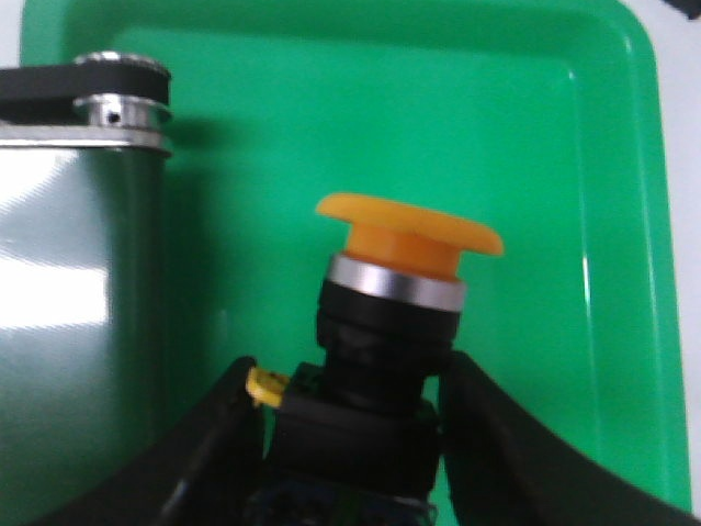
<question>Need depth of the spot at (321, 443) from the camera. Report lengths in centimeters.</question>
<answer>9.4 cm</answer>
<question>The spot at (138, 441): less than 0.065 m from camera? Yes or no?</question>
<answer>no</answer>
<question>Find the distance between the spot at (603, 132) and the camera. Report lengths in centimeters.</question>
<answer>25.6 cm</answer>
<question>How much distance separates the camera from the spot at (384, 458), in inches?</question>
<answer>3.7 in</answer>
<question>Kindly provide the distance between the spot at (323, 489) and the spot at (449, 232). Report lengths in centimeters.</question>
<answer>5.0 cm</answer>
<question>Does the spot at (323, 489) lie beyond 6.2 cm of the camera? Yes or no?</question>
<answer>yes</answer>
